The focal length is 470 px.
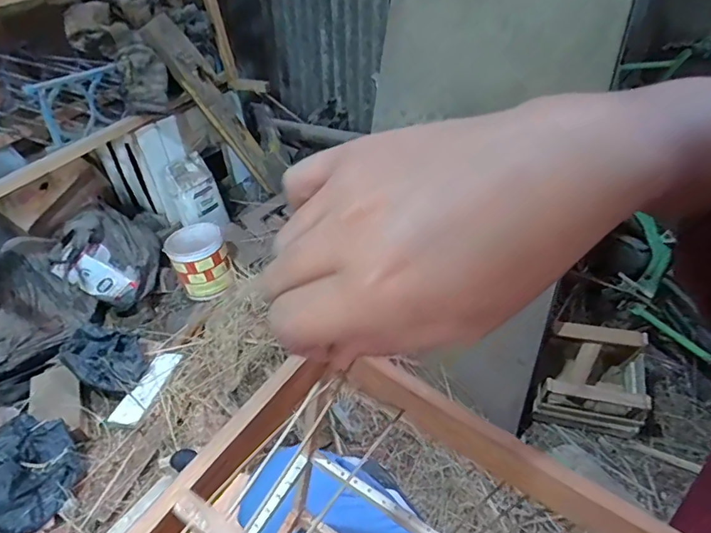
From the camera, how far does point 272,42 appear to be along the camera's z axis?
2.066 metres

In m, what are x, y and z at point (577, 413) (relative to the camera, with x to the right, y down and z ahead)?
(0.499, 0.332, 1.058)

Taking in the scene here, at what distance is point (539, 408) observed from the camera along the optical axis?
1083 mm

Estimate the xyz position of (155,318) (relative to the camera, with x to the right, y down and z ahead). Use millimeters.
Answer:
(-624, 161, 1436)

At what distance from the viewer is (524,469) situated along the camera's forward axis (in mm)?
224

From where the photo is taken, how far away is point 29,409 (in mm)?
1123

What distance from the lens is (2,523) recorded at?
907mm

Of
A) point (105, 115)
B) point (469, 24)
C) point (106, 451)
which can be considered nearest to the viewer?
point (469, 24)

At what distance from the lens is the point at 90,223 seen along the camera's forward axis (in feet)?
4.507

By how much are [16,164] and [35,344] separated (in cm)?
72.1

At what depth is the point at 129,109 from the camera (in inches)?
57.86

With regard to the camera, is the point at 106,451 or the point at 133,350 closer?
the point at 106,451

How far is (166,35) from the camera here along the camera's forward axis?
57.98 inches

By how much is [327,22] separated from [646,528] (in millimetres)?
2050

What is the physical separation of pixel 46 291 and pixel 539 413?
1.391 metres

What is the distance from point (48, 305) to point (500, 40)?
1.375 m

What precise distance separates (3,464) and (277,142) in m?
1.463

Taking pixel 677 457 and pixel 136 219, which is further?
pixel 136 219

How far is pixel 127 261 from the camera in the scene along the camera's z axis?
1.416 metres

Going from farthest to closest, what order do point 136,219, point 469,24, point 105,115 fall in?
point 136,219 > point 105,115 > point 469,24

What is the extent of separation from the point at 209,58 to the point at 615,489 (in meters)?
1.739

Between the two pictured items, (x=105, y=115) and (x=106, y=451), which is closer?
(x=106, y=451)

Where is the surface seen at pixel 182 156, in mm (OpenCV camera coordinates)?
(-606, -384, 1617)
